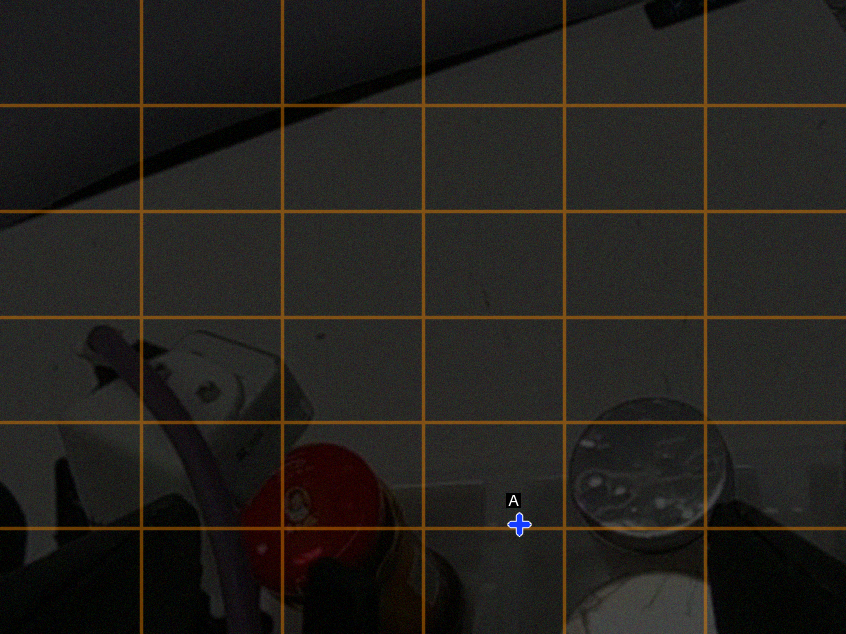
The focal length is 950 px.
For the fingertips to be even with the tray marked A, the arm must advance 147 millimetres.
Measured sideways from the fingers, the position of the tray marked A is 17 millimetres right.
